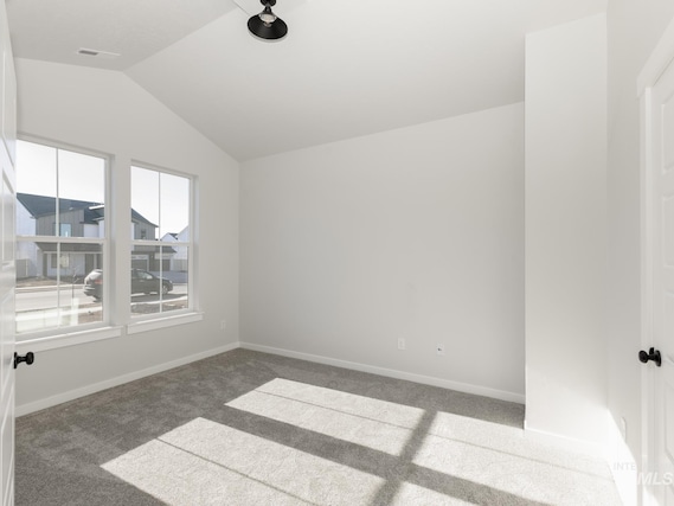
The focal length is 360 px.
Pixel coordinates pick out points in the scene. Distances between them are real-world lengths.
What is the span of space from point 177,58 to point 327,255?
2.43m

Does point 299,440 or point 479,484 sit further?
point 299,440

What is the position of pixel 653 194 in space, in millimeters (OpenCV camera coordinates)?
(1379, -254, 1635)

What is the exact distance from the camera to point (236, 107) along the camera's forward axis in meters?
3.73

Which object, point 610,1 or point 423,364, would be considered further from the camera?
point 423,364

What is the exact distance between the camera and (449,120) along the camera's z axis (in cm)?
346

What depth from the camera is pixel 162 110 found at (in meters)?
3.84

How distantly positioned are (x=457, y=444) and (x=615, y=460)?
2.85 feet

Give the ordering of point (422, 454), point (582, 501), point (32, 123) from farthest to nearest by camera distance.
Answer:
point (32, 123) → point (422, 454) → point (582, 501)

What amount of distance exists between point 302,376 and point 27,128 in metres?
3.28

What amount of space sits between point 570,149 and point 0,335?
3099mm

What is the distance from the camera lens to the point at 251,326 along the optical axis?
477cm

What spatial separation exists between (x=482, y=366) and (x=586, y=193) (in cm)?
171

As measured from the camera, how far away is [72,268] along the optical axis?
3232mm

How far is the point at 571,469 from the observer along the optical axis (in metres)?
2.23

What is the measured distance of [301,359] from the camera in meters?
4.34

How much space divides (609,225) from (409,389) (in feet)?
6.90

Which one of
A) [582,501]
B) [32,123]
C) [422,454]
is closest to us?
[582,501]

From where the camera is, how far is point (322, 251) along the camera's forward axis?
4219 millimetres

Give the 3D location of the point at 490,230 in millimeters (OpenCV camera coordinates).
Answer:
(1376, -202, 3294)

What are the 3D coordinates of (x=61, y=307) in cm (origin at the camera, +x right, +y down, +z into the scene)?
(-250, 49, 315)

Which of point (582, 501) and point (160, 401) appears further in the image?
point (160, 401)

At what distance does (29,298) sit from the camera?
116 inches
